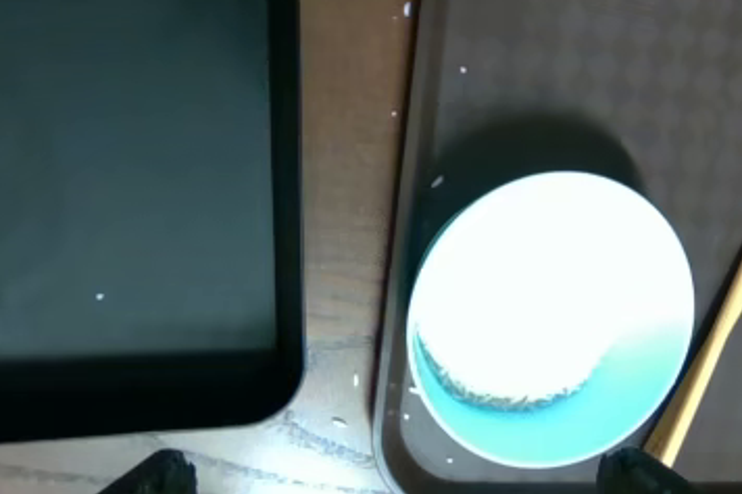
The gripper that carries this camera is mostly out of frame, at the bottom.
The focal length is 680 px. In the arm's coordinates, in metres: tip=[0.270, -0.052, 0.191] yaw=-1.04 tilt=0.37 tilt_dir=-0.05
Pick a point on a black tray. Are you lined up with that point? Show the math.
Black tray: at (9, 59)
Where the gripper would land: (294, 263)
Offset right in the image ≈ -0.106 m
Offset up in the image ≈ 0.078 m
Image right, in the arm's axes = (cos(yaw), sin(yaw)) = (cos(-1.04), sin(-1.04)) = (0.506, -0.862)
Image up, in the arm's axes = (-sin(yaw), cos(yaw)) = (0.862, 0.506)
Move = offset right × image right + offset up × image up = -0.106 × (0.506, -0.862) + 0.078 × (0.862, 0.506) = (0.014, 0.131) m
Goal = tip + move = (0.270, -0.052) + (0.014, 0.131) = (0.284, 0.079) m
Distance to move = √(0.014² + 0.131²) = 0.132 m
Lined up (within 0.02 m)? 0.132 ≥ 0.02, so no
